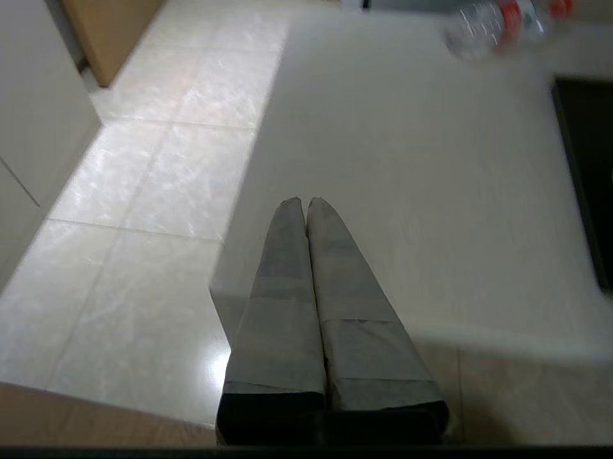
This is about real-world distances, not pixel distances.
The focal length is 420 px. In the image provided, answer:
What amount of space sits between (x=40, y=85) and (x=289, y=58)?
1.26 meters

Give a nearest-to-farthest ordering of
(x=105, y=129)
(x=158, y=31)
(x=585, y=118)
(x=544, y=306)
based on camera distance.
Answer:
(x=544, y=306) → (x=585, y=118) → (x=105, y=129) → (x=158, y=31)

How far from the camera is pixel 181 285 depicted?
1.42 meters

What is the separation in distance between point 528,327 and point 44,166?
5.606ft

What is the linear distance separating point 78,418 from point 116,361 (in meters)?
0.19

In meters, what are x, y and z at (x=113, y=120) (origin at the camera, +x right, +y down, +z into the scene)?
(-0.932, -0.531, 1.955)

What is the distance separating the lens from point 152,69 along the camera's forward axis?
7.334 feet

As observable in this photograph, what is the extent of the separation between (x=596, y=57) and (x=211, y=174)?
134.3cm

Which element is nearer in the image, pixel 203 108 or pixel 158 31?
pixel 203 108

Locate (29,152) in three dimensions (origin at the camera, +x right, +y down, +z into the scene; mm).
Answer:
(-1026, -286, 1458)

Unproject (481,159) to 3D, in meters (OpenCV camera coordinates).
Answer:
(0.232, -0.093, 0.583)

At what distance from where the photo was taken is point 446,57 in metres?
0.72

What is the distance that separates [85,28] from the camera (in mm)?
1841

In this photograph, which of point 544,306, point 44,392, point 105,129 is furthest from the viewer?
point 105,129

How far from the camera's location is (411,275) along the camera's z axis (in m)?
0.47

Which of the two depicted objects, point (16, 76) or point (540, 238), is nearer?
point (540, 238)

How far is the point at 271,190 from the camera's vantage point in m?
0.53

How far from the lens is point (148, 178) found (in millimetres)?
1730

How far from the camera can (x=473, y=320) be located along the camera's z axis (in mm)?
440

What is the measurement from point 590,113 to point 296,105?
0.41m

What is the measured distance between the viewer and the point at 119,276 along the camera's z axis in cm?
144.3

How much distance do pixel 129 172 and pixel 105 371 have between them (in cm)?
86.8

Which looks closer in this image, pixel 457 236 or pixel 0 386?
pixel 457 236
